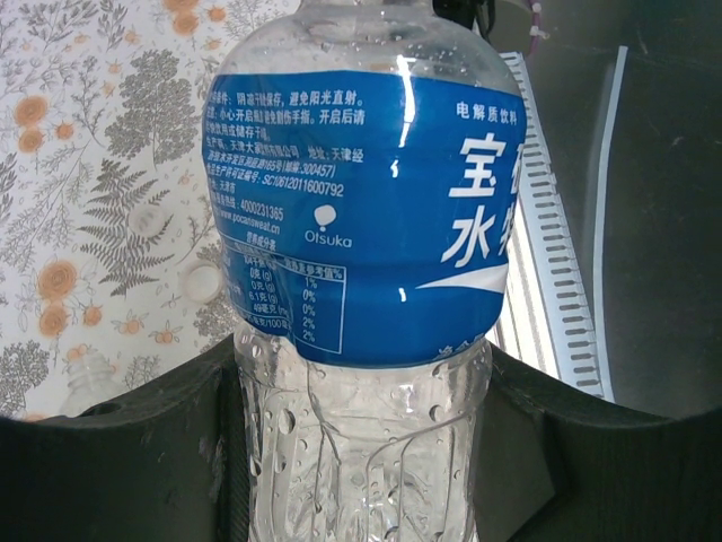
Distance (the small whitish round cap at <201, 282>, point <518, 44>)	41.9 centimeters
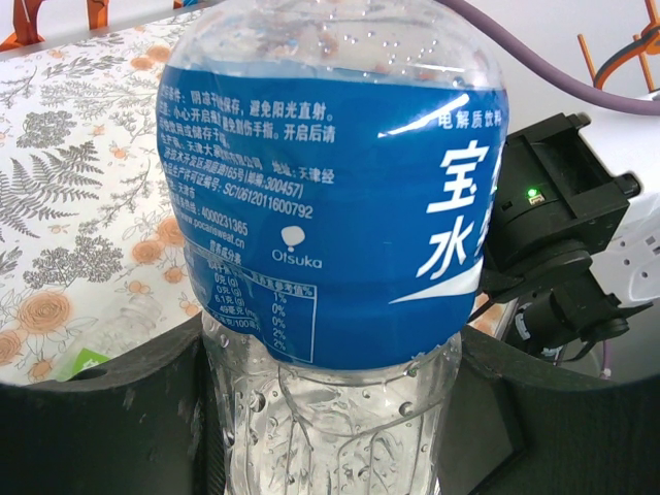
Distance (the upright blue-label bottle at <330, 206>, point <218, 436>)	7.0 centimeters
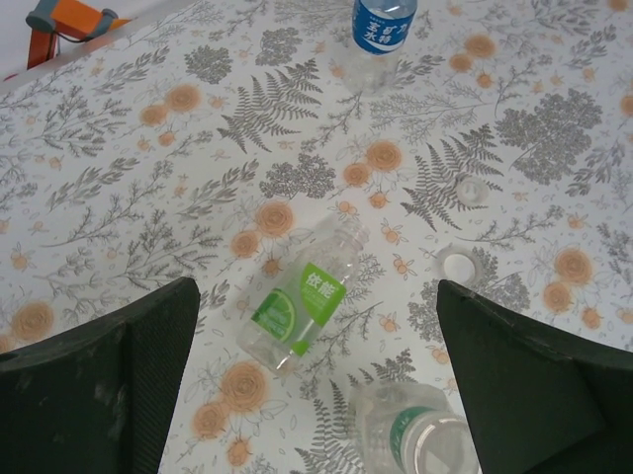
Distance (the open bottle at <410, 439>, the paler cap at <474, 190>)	32.6 centimeters
